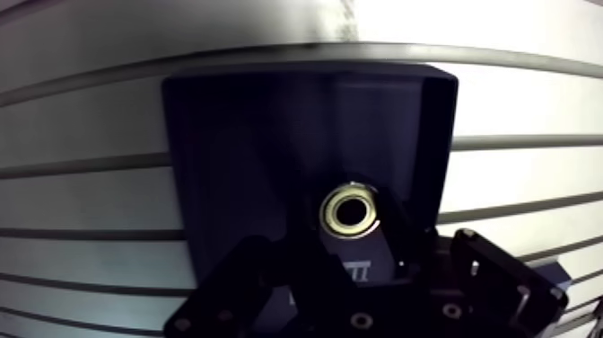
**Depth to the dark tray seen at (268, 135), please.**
16.8 cm

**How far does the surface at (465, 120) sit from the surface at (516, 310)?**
11.0 cm

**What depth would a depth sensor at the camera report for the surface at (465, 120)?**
16.9 cm

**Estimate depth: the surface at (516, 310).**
9.2 cm

